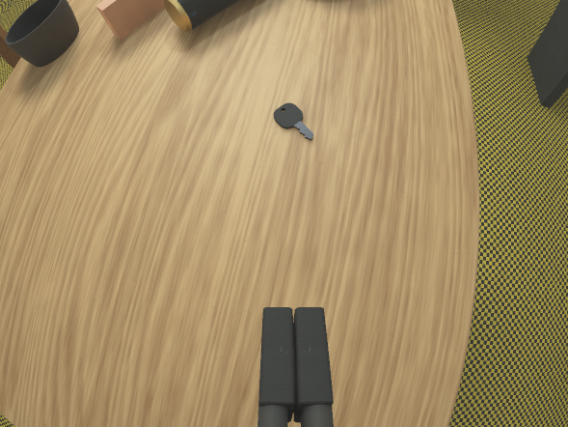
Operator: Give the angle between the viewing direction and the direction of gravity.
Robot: 18°
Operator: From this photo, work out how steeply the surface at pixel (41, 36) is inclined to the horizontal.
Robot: 87°
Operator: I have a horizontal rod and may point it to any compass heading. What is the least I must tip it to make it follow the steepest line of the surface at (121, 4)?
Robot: 89°
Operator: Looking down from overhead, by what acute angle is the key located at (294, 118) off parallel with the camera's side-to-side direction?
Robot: 52°
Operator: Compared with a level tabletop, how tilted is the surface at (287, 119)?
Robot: 0°
